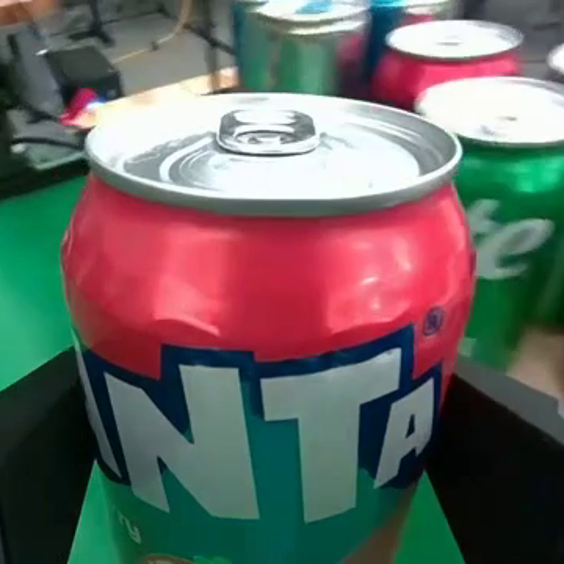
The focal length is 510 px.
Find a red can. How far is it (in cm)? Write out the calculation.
Pixel: (441, 52)
Edges: (373, 80), (516, 31)
Size in pixels = sqrt((516 - 373)^2 + (80 - 31)^2) = 151 px
Physical size: about 6.7 cm
Depth = focal length * physical size / size in pixels = 510 * 6.7 / 151 = 22.6 cm
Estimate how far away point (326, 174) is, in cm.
6.9
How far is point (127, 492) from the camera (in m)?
0.081
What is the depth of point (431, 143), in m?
0.078
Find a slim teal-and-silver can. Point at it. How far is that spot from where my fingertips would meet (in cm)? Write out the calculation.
Where the fingertips would meet: pixel (265, 365), depth: about 10.9 cm
Slim teal-and-silver can: pixel (315, 28), depth: about 24.9 cm
Ahead = object depth - fingertip depth = 24.9 - 10.9 = 14.0 cm
Right of the fingertips: about 3.9 cm
Down from the fingertips: about -14.1 cm
Total distance = sqrt(ahead^2 + right^2 + down^2) = sqrt(14.0^2 + 3.9^2 + (-14.1)^2) = 20.2 cm
